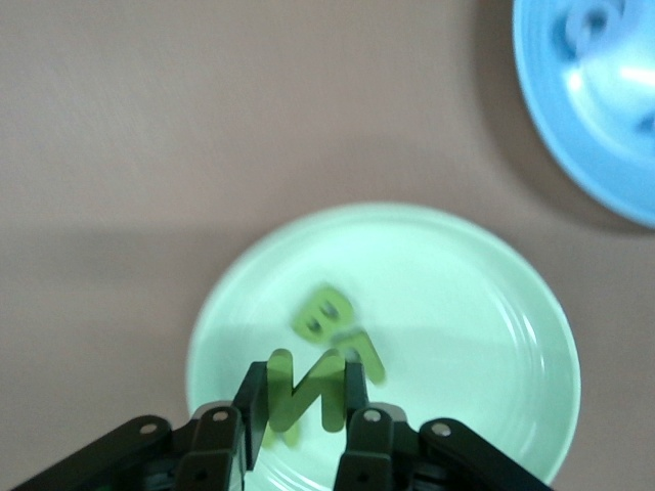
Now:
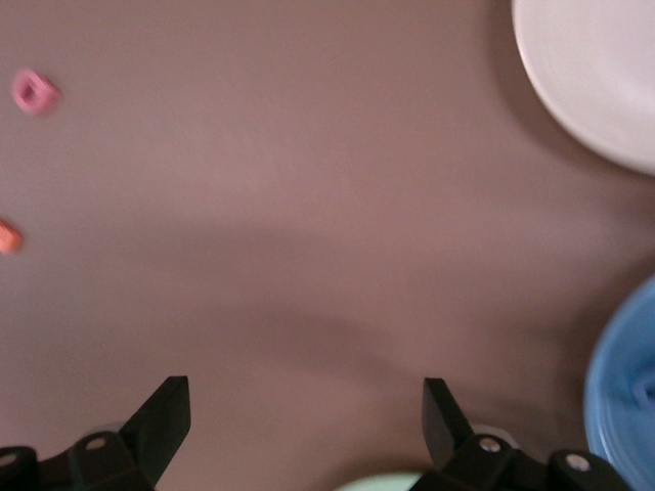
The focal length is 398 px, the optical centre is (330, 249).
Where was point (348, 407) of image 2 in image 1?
[234, 177]
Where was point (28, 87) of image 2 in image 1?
out of view
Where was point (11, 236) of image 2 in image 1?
out of view
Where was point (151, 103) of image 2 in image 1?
out of view
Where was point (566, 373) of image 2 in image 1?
[490, 50]
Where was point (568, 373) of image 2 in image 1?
[492, 49]
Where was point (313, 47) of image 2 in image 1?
out of view
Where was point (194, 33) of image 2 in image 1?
out of view
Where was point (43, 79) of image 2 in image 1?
out of view
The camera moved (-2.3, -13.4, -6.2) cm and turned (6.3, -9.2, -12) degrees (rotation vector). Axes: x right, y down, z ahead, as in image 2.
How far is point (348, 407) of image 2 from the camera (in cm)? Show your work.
Same point in image 1: (234, 177)
Lens distortion: small
With the camera's turn undone = (234, 177) rotated by (-6.3, 9.2, 12) degrees = (312, 211)
Disparity in y = 211 - 407 = -196 px
Pixels from centre = 211 - 249 = -38 px
Depth = (focal length * move down - pixels from centre * move ahead) / disparity = (398 * (-13.4) - (-38) * (-6.2)) / (-196) = (-5333.2 - 235.6) / (-196) = -5568.8 / (-196) = 28.4 cm
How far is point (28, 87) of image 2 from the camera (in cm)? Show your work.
Same point in image 1: out of view, so can't triangulate
Depth ~ 33.4 cm
